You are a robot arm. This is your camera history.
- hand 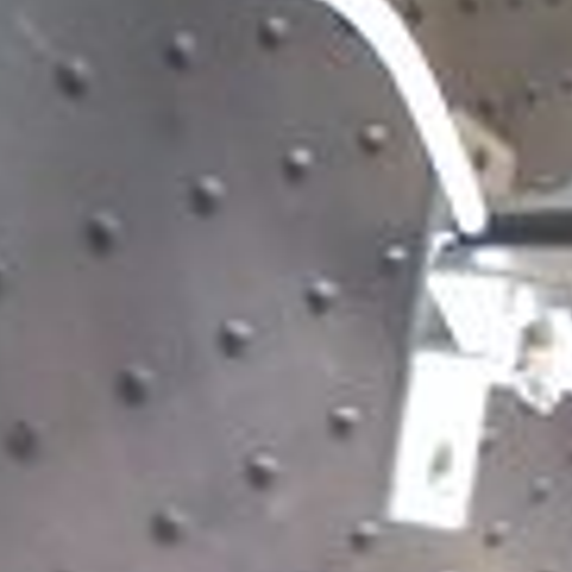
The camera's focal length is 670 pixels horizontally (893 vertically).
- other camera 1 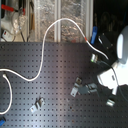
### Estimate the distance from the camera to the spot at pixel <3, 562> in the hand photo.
~12.0 centimeters

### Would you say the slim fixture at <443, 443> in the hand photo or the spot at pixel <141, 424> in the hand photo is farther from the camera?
the slim fixture at <443, 443> in the hand photo

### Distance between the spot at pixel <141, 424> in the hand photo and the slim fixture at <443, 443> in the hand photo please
~8.5 centimeters

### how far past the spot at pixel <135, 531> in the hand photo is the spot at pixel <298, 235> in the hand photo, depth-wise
~2.2 centimeters

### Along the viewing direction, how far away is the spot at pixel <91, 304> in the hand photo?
~13.1 centimeters

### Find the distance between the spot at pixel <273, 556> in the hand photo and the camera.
~15.3 centimeters

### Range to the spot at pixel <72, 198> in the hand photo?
~12.9 centimeters

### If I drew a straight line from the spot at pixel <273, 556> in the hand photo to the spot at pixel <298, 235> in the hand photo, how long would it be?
~5.7 centimeters

